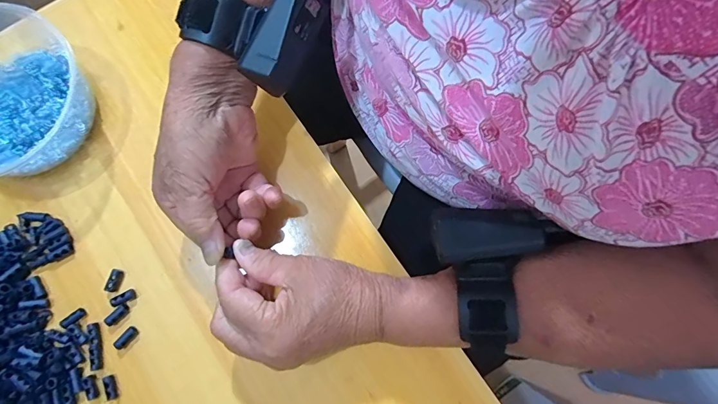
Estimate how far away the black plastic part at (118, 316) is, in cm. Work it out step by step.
Edges: (107, 325), (127, 305)
True size ≈ 2.3 cm
Size in pixels = √((127 - 107)² + (325 - 305)²) = 28 px
Focal length ≈ 390 px
Depth = focal length × true size / size in pixels = 390 × 2.3 / 28 = 32.0 cm
